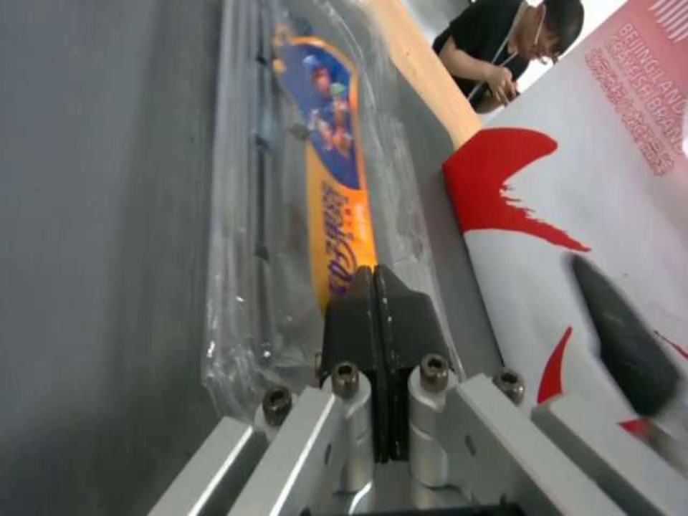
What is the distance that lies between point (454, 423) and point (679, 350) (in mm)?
221

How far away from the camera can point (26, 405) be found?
0.073 m

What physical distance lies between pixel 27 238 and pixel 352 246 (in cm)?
10.5

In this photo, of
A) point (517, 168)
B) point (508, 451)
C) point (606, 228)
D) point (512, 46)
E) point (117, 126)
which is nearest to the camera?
point (508, 451)

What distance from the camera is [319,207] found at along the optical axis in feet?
0.506

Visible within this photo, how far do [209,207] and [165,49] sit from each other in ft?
0.184

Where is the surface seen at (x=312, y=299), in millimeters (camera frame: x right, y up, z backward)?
(-13, -13, -158)

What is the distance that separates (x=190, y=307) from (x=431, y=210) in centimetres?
23.5

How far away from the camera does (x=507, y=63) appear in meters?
1.548

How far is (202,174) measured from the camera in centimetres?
13.2

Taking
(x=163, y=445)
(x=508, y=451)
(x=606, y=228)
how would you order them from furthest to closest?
(x=606, y=228) > (x=163, y=445) > (x=508, y=451)

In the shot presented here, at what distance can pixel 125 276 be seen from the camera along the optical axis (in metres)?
0.098

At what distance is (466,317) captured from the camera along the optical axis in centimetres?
26.9

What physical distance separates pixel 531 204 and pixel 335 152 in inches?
7.90

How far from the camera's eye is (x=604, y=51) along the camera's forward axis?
272mm

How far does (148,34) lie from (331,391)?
128 mm

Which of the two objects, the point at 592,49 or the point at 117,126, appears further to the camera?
the point at 592,49

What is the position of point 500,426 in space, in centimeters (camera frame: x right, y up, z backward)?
(3.4, -2.6, -7.3)

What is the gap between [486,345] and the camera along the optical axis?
0.916 ft

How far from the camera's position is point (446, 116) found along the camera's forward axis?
497mm

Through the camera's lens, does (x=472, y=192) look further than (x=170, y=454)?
Yes

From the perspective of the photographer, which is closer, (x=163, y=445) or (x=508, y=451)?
(x=508, y=451)

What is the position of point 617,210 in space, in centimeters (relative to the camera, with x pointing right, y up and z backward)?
(19.8, 2.8, -24.6)
